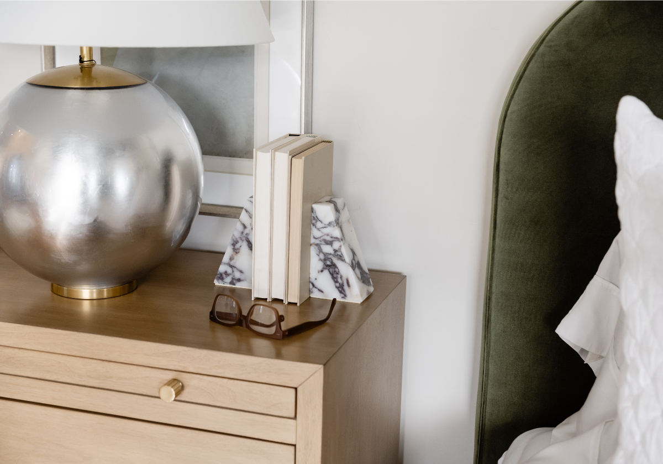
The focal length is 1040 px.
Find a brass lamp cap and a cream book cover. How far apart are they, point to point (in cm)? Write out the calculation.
Brass lamp cap: at (86, 78), depth ≈ 146.2 cm
Cream book cover: at (263, 214), depth ≈ 149.4 cm
Gap across the image ≈ 31.3 cm
Depth gap = 149.4 − 146.2 = 3.2 cm
Distance = √(gap across the image² + depth gap²) = √(31.3² + 3.2²) = 31.5 cm
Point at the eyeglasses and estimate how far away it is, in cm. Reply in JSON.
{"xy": [257, 317], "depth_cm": 142.3}
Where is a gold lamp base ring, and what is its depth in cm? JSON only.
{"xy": [93, 291], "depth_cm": 150.6}
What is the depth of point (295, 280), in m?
1.495
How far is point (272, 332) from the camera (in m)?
1.400
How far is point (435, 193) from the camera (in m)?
1.650
